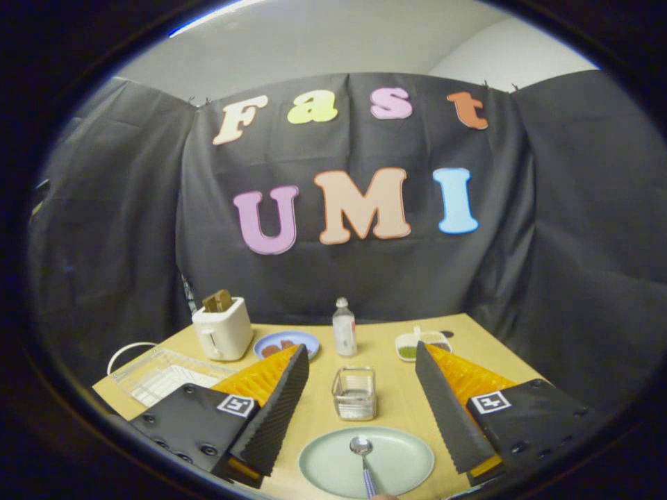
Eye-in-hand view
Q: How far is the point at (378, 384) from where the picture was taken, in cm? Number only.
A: 45.2
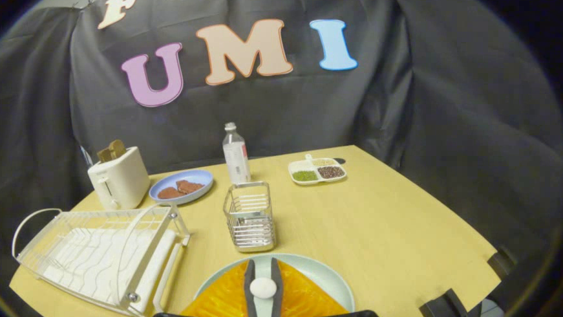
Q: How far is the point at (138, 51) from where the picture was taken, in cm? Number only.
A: 70.7
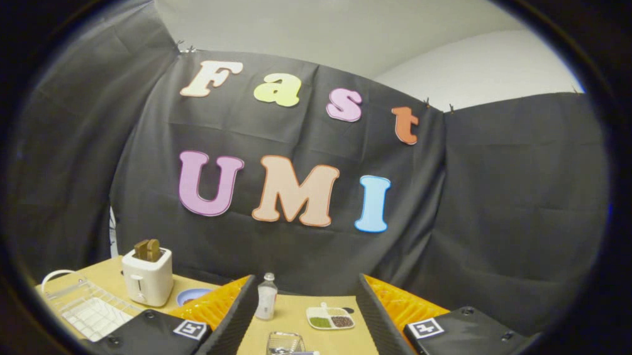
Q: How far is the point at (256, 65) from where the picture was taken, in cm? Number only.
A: 111.8
